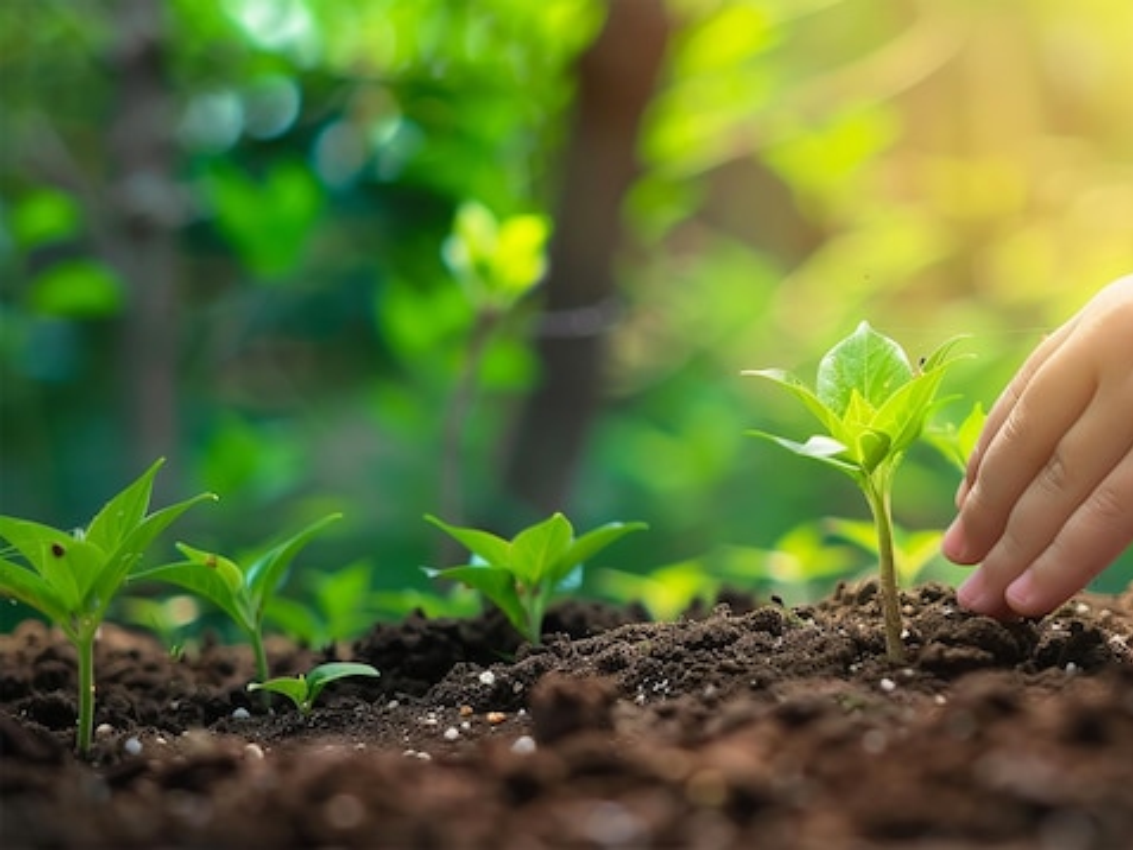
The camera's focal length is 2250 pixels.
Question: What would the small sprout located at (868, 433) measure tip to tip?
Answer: Along its longest axis, the small sprout located at (868, 433) measures 8.0 cm.

